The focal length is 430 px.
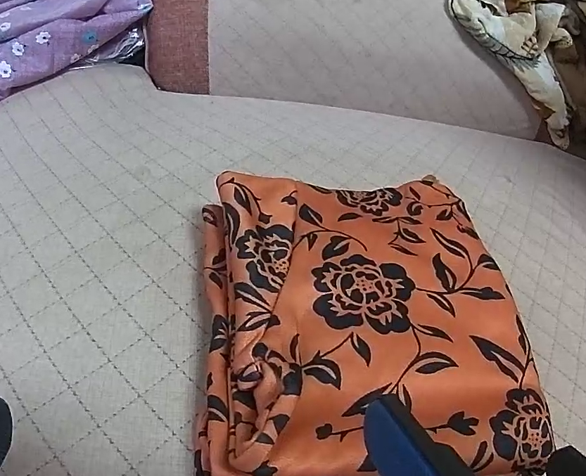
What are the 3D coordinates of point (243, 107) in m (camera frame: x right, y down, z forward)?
(-0.065, -0.186, 0.595)

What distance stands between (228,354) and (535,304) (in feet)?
1.010

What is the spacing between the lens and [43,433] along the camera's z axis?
21.1 centimetres

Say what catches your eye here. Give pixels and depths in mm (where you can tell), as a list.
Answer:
- orange cloth [370,334]: 264 mm
- bed [18,242]: 326 mm
- purple cloth [18,31]: 501 mm
- beige patterned cloth [546,10]

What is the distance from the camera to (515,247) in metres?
0.440

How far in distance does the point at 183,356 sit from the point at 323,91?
0.538m

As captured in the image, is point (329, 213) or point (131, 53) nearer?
point (329, 213)

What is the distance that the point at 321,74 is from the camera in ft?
2.225

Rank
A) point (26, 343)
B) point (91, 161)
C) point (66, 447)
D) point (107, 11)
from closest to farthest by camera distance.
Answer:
point (66, 447) < point (26, 343) < point (91, 161) < point (107, 11)

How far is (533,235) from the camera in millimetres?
468

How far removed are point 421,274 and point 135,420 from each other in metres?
0.223

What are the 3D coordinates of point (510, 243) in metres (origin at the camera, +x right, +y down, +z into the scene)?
(0.247, 0.002, 0.442)

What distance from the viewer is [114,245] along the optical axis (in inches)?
13.71

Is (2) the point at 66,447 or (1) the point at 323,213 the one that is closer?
(2) the point at 66,447

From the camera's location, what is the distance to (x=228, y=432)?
0.690ft

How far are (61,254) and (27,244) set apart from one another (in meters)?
0.037

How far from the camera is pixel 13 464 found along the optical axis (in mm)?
188

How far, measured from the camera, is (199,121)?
0.542 meters
